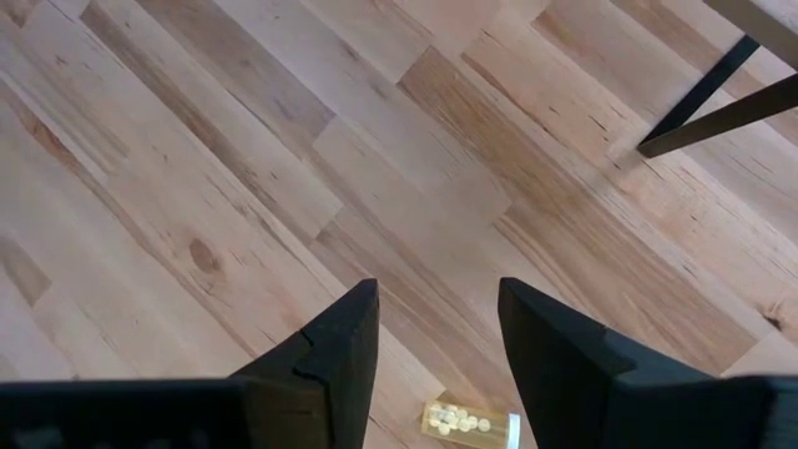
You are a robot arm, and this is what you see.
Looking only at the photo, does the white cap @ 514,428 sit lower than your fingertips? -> yes
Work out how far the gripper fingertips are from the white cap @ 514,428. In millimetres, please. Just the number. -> 218
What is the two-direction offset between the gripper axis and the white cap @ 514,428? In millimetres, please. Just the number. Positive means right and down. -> (63, 173)
